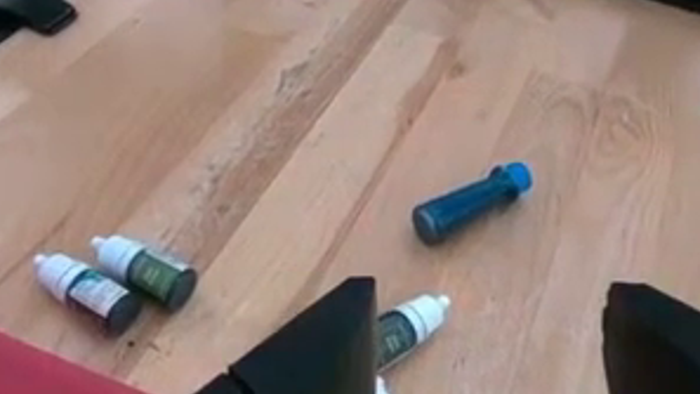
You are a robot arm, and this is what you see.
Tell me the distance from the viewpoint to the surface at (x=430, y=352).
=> Roughly 31.7cm.
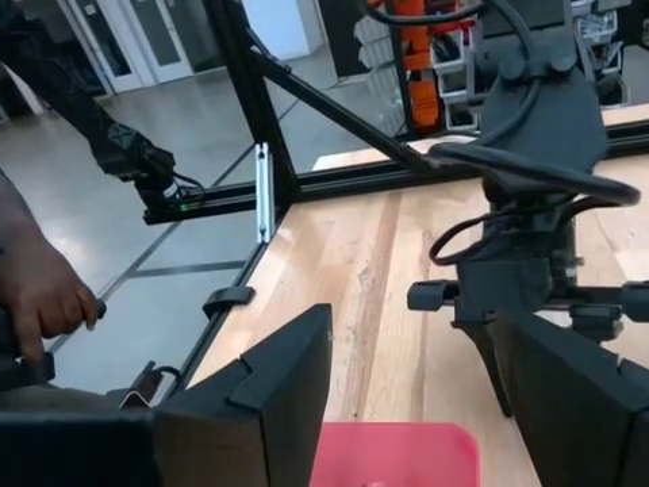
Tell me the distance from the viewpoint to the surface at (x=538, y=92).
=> Roughly 22.2cm.
